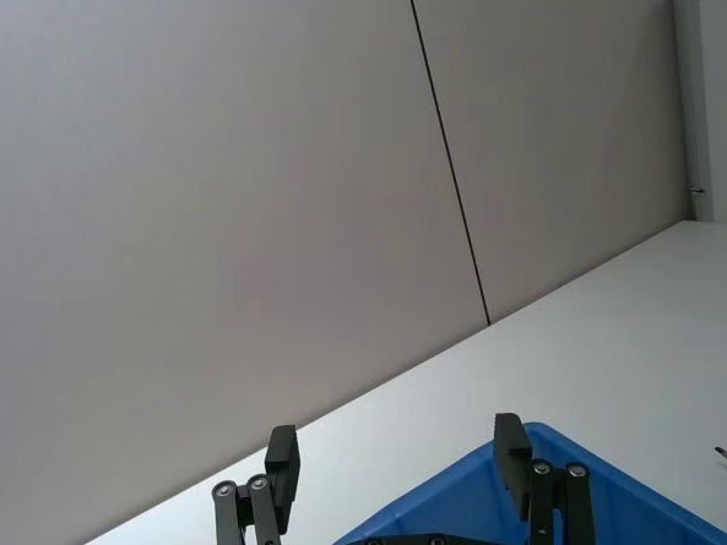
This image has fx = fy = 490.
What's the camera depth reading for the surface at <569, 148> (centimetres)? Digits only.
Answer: 65.2
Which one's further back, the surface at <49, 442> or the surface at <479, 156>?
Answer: surface at <479, 156>
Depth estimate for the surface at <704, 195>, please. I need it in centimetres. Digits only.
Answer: 74.0
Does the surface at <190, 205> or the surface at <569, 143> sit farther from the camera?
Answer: surface at <569, 143>
